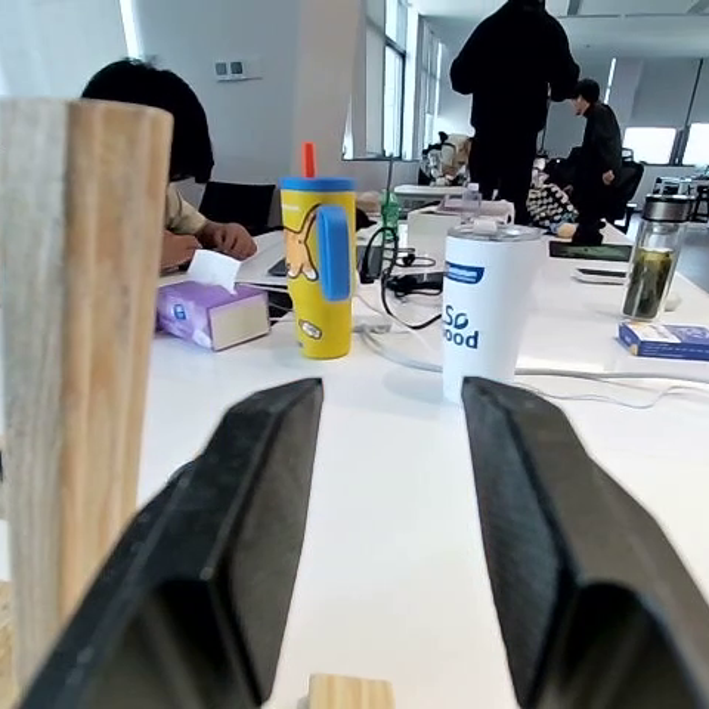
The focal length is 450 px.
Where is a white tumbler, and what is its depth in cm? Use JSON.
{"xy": [492, 259], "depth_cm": 37.9}
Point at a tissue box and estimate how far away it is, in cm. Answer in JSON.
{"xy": [219, 318], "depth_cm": 56.6}
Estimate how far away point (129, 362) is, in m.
0.12
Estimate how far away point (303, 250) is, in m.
0.50
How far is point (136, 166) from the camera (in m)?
0.11
